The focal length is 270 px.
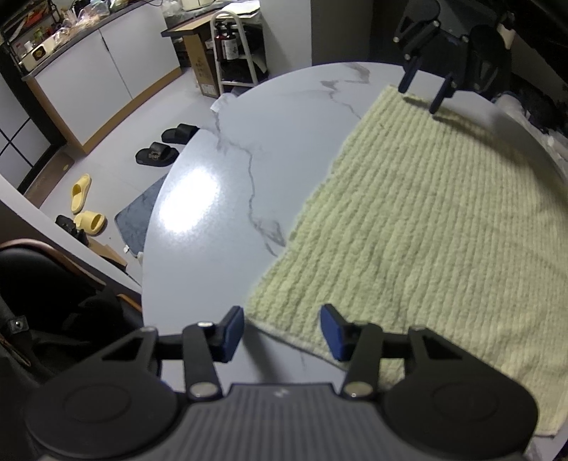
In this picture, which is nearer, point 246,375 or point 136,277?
point 246,375

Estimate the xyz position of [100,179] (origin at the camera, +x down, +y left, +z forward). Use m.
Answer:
(-0.398, 1.021, 1.220)

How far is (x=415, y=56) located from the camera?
212 mm

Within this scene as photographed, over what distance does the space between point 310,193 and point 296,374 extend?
14.1cm

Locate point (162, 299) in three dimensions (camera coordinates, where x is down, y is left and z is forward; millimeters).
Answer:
(38, 89, 185)

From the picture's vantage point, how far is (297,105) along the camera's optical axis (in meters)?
0.27

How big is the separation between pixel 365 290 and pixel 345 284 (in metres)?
0.01

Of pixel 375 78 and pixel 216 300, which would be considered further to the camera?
pixel 375 78

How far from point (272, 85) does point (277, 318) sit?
0.945 ft

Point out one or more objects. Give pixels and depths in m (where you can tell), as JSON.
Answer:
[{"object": "pale yellow-green ribbed towel", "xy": [419, 220], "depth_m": 0.195}, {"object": "dark chair", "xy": [53, 301]}, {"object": "round white marble table", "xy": [220, 184], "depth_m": 0.227}, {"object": "grey mat", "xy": [138, 216], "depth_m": 1.072}]

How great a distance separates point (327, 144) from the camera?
0.24 m

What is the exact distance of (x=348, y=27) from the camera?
100.0cm

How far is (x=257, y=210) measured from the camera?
0.21m

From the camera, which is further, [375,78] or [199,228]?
[375,78]

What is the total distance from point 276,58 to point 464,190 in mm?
1169

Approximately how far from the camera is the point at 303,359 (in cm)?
16.1

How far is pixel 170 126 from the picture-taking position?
1.34 metres

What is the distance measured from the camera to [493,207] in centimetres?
19.4
